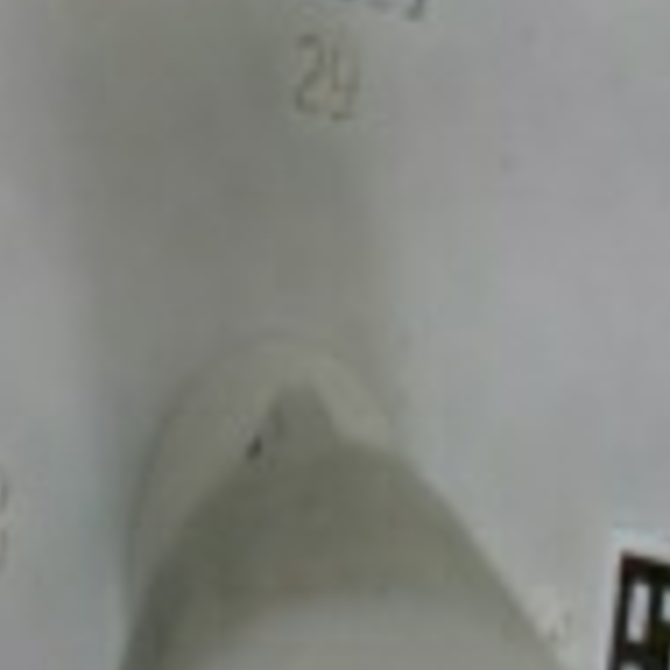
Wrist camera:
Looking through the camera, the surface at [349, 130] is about 161 mm away.
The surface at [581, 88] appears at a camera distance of 166 mm.
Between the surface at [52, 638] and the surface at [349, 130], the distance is 60 mm.
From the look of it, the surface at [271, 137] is 160 mm from the camera.
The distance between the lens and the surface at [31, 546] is 158 mm.
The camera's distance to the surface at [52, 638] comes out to 159 mm.
